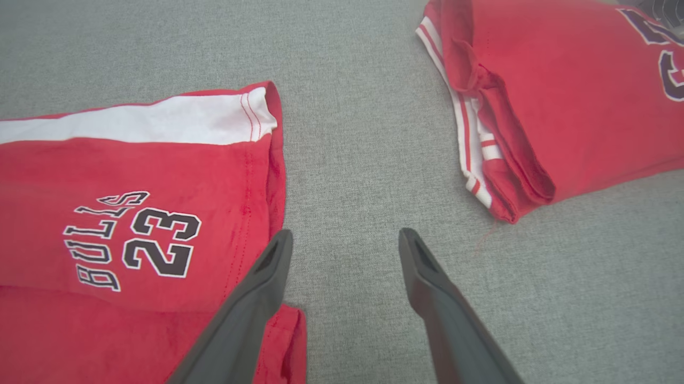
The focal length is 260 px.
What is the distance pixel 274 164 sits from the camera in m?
0.168

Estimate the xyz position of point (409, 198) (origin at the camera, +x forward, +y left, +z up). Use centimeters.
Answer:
(16.6, -4.2, -0.4)

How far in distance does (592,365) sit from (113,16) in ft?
1.493

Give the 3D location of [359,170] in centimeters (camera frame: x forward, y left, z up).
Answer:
(17.2, -1.2, 1.4)

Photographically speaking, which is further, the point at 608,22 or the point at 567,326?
the point at 608,22

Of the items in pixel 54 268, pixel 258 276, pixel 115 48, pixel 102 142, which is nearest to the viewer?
pixel 258 276

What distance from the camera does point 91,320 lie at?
13.6 centimetres

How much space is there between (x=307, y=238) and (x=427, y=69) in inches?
6.06

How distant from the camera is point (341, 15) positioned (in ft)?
0.737

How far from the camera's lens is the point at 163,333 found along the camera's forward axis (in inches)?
5.39

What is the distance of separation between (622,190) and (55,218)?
338mm

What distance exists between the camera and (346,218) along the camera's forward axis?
6.38 inches

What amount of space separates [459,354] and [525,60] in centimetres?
18.6

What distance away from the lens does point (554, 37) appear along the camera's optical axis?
173mm

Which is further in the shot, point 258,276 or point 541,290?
point 541,290

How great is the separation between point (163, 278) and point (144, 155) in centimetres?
7.9

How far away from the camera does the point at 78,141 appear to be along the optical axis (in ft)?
0.524

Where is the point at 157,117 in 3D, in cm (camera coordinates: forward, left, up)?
(17.4, 12.2, 5.0)

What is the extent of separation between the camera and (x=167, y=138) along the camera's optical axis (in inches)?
6.63

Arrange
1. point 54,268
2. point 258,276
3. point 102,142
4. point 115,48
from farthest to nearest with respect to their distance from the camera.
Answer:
point 115,48 → point 102,142 → point 54,268 → point 258,276

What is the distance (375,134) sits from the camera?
180 millimetres

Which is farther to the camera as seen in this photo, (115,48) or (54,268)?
(115,48)
